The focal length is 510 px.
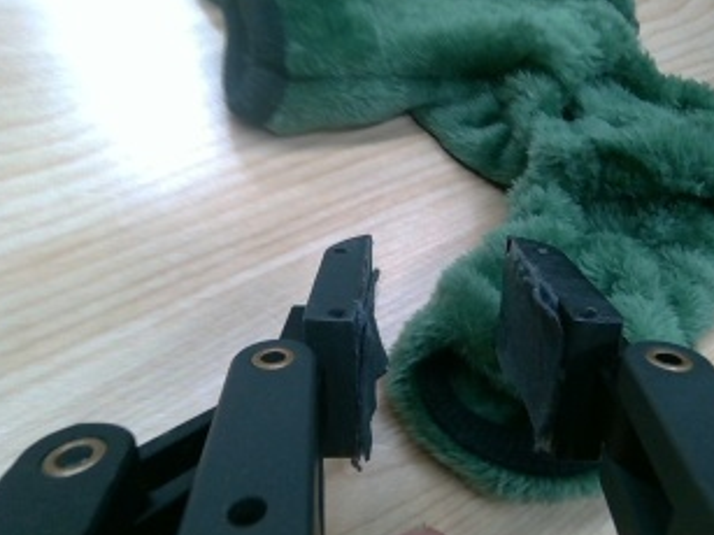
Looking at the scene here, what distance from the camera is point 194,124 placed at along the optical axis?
15.4 centimetres

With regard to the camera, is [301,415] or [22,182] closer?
[301,415]

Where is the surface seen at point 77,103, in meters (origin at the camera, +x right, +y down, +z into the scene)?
(-0.080, -0.047, 0.151)

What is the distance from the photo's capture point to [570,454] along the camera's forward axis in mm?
78

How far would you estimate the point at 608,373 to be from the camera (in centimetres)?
7.1

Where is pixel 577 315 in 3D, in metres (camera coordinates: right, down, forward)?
(0.032, 0.007, 0.071)

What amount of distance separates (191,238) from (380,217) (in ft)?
0.165

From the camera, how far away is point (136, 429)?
0.101 meters

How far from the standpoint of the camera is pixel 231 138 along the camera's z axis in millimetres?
152

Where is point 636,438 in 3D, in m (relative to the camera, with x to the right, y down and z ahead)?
(0.036, 0.022, 0.063)

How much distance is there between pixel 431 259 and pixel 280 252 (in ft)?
0.133

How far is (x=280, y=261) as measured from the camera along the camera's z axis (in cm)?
12.9

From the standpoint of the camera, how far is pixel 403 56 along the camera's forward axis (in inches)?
6.21

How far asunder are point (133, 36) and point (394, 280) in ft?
0.405

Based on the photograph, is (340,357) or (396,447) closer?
(340,357)

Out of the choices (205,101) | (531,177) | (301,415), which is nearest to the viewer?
(301,415)

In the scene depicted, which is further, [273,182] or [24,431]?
[273,182]

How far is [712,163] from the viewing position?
0.120 m

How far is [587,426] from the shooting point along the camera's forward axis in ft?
0.248

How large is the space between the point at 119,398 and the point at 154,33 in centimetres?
13.0

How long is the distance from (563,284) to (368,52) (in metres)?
0.104

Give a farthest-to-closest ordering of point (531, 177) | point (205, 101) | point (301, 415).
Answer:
point (205, 101) > point (531, 177) > point (301, 415)

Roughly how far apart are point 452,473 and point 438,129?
0.360ft
